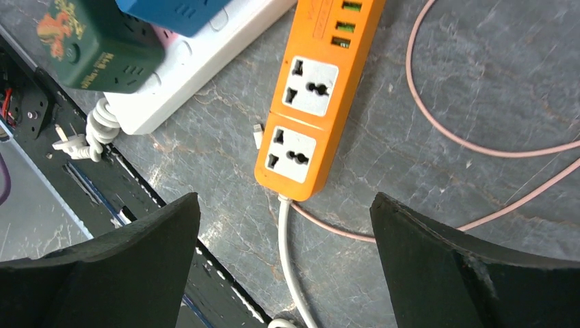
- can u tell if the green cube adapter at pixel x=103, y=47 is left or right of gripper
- Left.
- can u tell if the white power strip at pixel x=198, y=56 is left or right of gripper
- Left.
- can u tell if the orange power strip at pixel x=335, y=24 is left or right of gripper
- Right.
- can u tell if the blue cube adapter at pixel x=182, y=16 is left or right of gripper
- Left.
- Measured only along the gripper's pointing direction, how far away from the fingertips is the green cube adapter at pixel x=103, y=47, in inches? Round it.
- 4 in.
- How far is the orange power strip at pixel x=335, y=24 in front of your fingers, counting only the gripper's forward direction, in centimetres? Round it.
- 11 cm.
